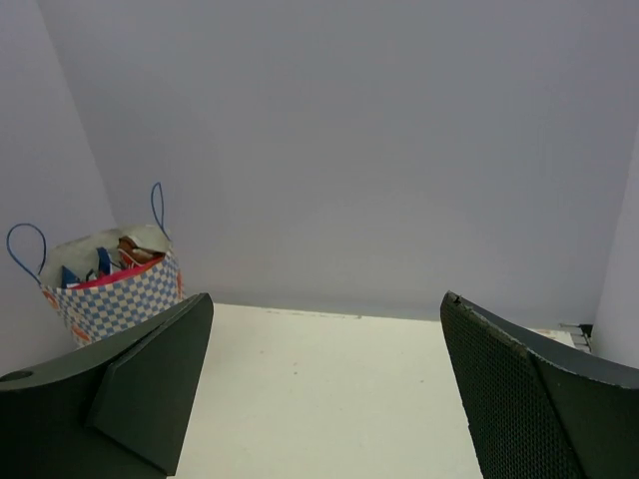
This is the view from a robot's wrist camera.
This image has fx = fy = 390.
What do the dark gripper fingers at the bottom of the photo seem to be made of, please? They seem to be made of dark plastic.
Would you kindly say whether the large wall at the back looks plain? Yes, the wall at the back looks plain.
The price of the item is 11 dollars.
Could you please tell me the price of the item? The price of the item is 11 dollars.
Which of these is closer to the viewer: the bag near (x=115, y=293) or pixel (x=428, y=195)? the bag near (x=115, y=293)
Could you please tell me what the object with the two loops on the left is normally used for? It is normally used for carrying or storing things.
